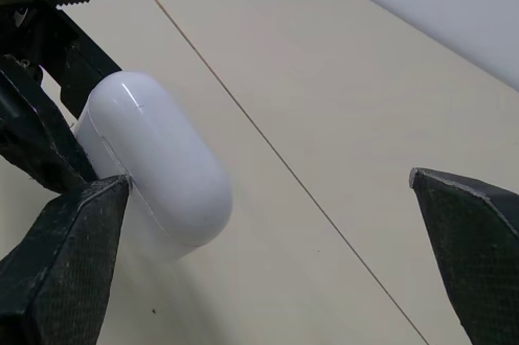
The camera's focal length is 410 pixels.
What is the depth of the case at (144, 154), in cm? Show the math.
Actual size ≈ 5.1 cm
Endpoints: (98, 85), (204, 244)
Apparent size = sqrt((204 - 98)^2 + (244 - 85)^2) = 191 px
Depth = focal length * actual size / apparent size = 410 * 5.1 / 191 = 10.9 cm
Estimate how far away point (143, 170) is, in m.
0.102
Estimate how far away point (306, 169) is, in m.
0.325
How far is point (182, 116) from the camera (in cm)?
11.1
